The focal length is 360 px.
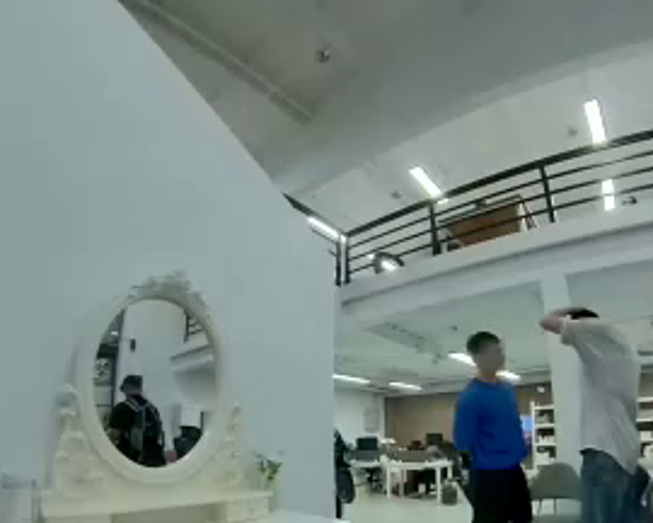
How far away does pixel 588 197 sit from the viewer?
3218 millimetres

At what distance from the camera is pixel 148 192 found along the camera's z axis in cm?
137.4

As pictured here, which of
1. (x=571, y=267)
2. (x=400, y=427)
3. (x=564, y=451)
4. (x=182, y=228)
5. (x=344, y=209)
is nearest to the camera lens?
(x=182, y=228)

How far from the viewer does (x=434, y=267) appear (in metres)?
3.66

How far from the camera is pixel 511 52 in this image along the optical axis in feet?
12.89

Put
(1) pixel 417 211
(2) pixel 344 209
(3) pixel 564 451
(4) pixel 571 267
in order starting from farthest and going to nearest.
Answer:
1. (2) pixel 344 209
2. (1) pixel 417 211
3. (4) pixel 571 267
4. (3) pixel 564 451

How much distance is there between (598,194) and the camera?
311.3 cm

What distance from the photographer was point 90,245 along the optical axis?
1.15m

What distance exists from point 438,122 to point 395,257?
200.9 centimetres

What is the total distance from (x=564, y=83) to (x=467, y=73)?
4.348 ft

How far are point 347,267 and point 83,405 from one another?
3.97 meters

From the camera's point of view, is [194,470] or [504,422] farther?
[504,422]

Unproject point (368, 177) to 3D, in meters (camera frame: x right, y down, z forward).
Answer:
(0.704, -1.452, 6.432)

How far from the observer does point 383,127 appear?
17.206 feet

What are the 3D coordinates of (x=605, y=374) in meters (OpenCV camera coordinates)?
(1.270, 0.445, 1.305)

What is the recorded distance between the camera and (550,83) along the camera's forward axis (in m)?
4.31

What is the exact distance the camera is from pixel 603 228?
8.650 ft

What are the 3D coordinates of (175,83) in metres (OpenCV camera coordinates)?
(-0.682, -0.823, 1.647)

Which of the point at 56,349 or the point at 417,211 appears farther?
the point at 417,211

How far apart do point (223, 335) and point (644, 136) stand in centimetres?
406.0

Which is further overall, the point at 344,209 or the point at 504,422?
the point at 344,209

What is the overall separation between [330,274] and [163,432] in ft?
4.00

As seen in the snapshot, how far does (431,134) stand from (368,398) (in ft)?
14.16
